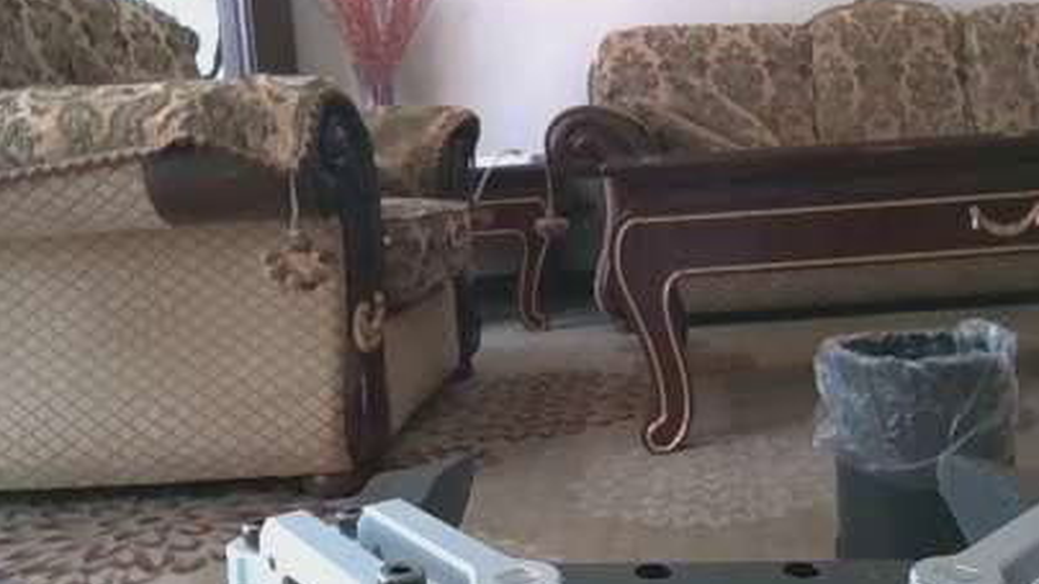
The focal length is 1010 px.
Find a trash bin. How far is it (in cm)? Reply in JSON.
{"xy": [909, 397], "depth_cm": 113.2}
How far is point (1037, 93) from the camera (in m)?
3.355
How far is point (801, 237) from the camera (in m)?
1.683
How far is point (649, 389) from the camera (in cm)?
218.5
